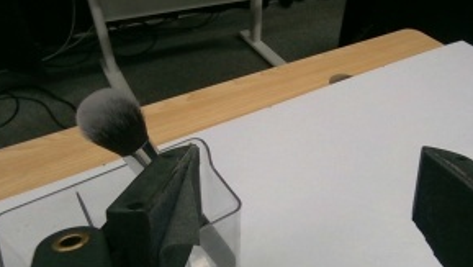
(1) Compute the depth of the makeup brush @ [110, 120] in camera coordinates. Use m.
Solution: 0.193 m or so.
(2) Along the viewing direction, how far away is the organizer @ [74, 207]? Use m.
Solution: The organizer @ [74, 207] sits about 0.221 m away.
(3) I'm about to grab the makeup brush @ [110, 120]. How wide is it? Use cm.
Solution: 3.0 cm wide.
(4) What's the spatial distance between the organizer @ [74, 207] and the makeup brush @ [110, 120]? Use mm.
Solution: approx 69 mm
